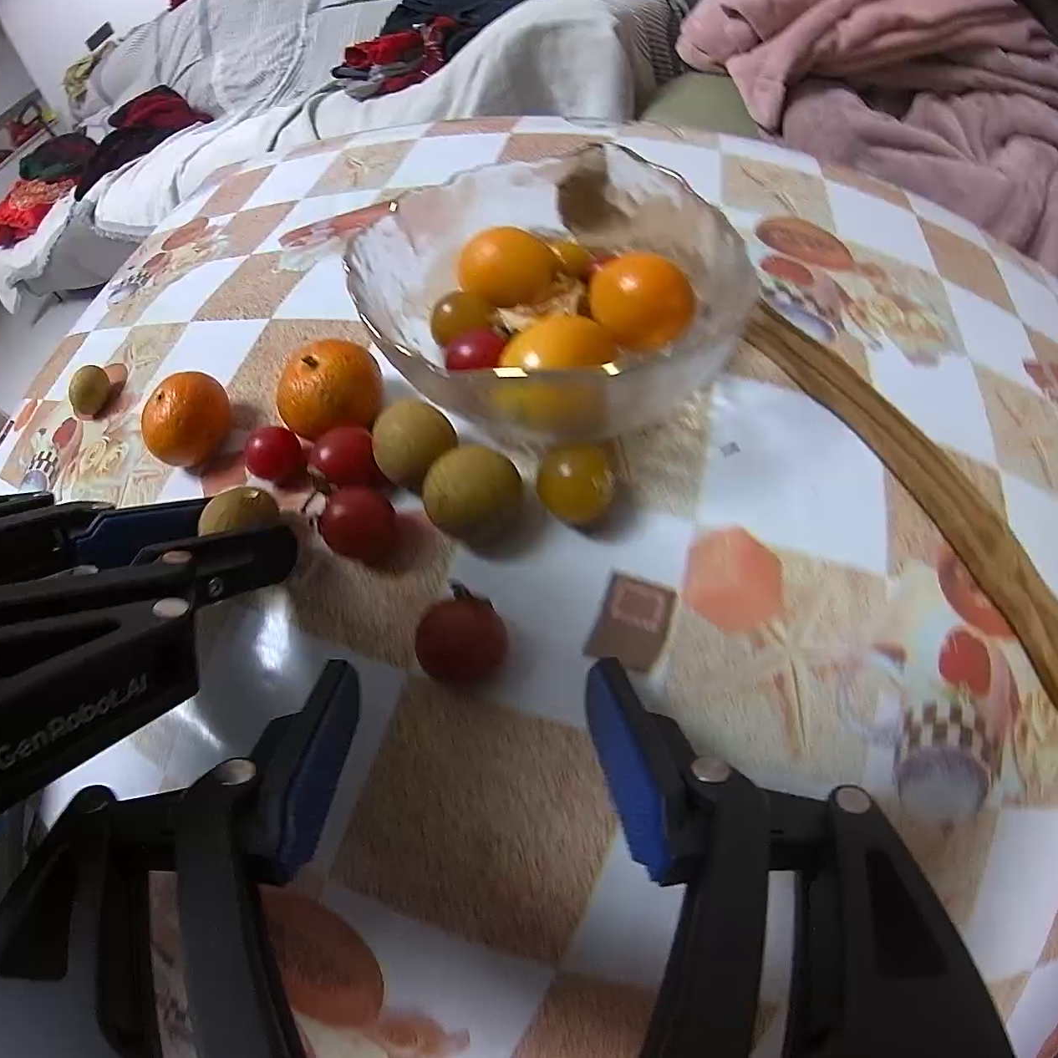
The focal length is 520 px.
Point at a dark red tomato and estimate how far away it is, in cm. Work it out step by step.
Pixel: (355, 524)
Opposite edges: (323, 511), (395, 534)
Apparent size = √((395 - 323)² + (534 - 511)²) = 76 px
Real size ≈ 2.2 cm
Distance from the camera = focal length × real size / apparent size = 520 × 2.2 / 76 = 15.1 cm
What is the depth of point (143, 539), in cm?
13.5
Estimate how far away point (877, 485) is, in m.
0.130
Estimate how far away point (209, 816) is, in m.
0.059
